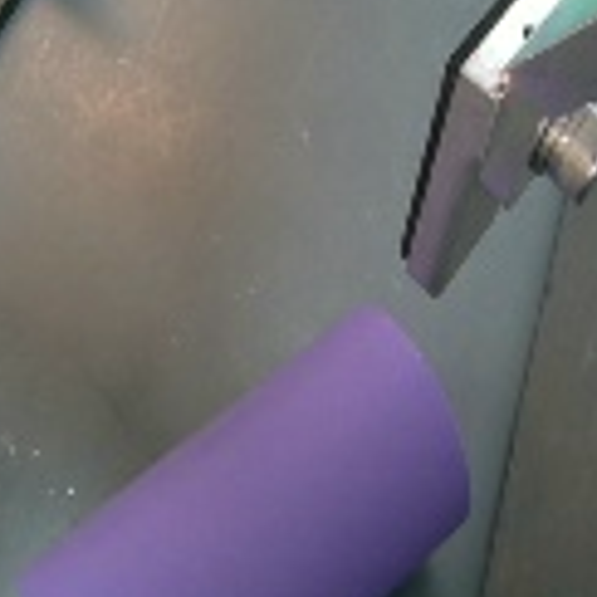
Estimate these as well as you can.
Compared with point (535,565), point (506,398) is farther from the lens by 3.6 centimeters.
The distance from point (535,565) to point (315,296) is 8.6 centimeters.
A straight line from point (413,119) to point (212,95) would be 7.3 centimeters long.
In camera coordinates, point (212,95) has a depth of 27.2 centimeters.
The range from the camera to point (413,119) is 27.8 centimeters.
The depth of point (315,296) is 24.8 centimeters.
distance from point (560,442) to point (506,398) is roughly 2.6 centimeters
